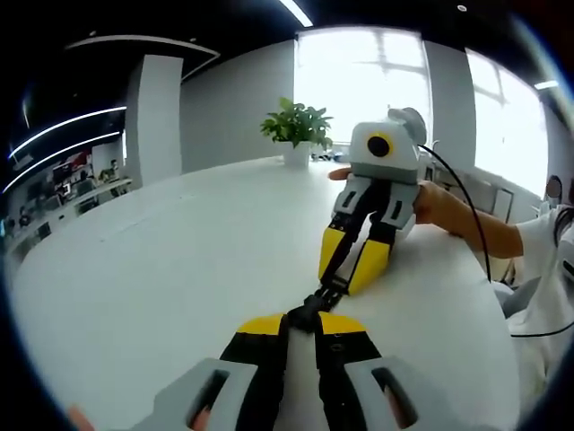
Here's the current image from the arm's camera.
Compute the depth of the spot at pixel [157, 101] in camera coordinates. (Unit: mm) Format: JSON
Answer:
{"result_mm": 1915}
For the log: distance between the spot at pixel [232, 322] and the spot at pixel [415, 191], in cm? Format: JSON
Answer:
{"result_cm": 20.2}
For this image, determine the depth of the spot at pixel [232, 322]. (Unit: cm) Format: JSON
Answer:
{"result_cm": 11.8}
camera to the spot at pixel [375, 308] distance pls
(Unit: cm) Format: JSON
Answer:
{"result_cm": 12.9}
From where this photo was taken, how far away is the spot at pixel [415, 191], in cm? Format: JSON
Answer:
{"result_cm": 16.2}
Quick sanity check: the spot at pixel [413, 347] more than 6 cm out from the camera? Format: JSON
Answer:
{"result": true}
